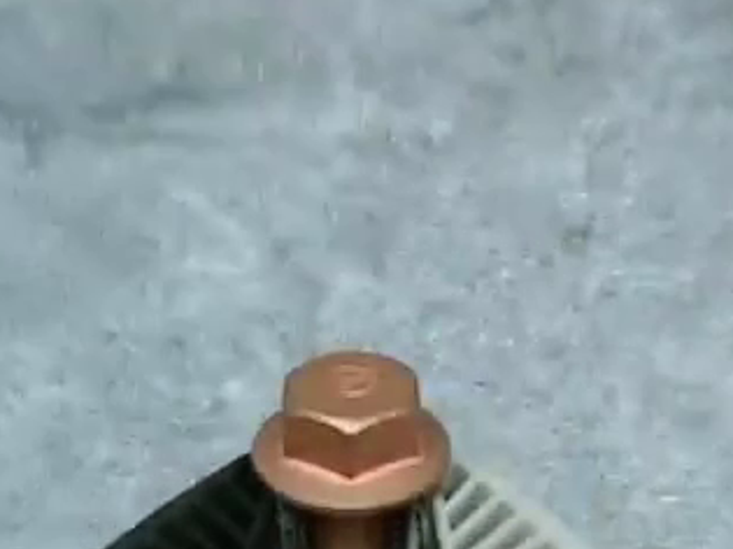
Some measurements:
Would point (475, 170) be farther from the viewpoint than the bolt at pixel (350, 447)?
Yes.
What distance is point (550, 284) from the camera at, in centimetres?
Approximately 18.8 centimetres.
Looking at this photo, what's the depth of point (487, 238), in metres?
Approximately 0.187 metres.
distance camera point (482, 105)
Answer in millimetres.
Approximately 183 millimetres.
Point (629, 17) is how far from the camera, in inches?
Approximately 6.9 inches.
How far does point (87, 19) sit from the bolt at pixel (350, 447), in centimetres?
Approximately 11.1 centimetres.
